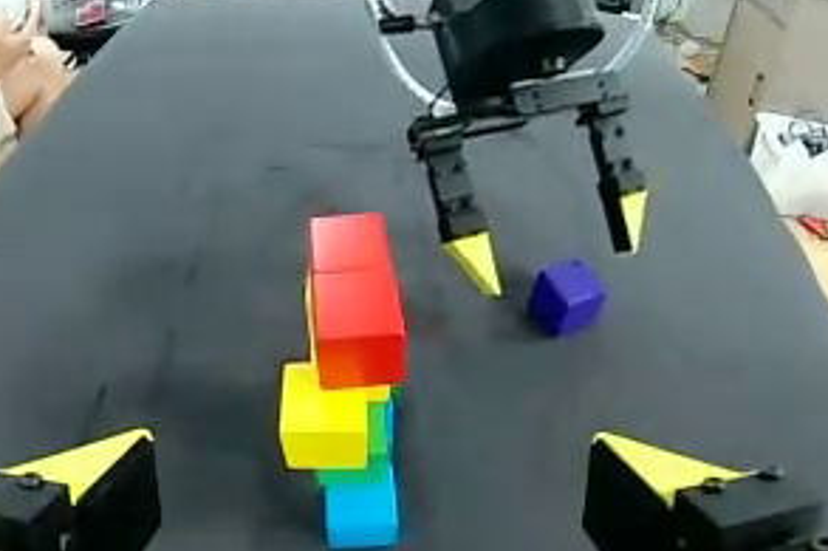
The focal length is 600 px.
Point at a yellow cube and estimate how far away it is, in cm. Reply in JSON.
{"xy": [320, 422], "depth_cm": 20.2}
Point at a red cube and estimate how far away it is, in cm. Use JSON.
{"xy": [357, 312], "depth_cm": 20.0}
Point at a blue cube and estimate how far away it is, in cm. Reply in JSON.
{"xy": [363, 507], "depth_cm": 23.2}
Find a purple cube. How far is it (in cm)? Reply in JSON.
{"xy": [572, 295], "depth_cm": 32.7}
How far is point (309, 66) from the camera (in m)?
0.59
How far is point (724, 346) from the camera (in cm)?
33.4
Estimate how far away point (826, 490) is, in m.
0.25
